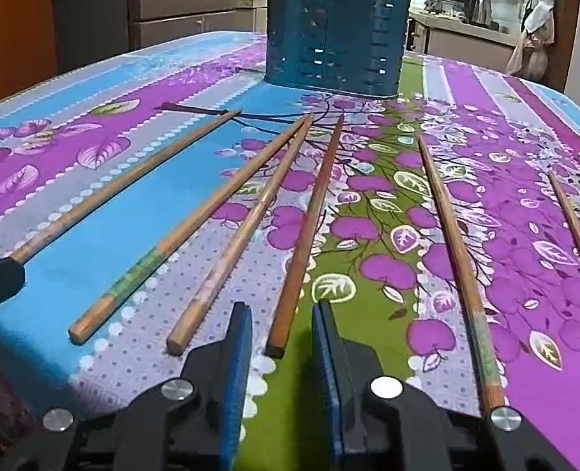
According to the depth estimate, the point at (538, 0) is 1.16m from the camera.
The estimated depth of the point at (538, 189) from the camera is 0.24m.
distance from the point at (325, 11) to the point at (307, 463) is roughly 0.37m
